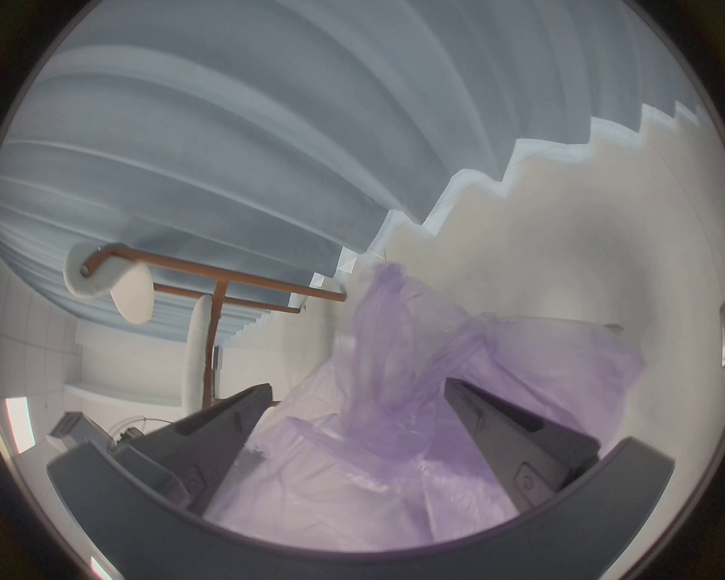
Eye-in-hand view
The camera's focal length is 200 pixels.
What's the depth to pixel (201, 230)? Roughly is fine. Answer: 403 millimetres
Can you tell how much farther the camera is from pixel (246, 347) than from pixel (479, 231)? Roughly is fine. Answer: 1065 millimetres
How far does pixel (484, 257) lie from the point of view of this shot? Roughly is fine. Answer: 363 millimetres
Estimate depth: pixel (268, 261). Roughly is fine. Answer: 643 millimetres
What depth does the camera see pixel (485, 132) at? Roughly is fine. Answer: 230 millimetres
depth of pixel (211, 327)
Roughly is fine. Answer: 415 millimetres
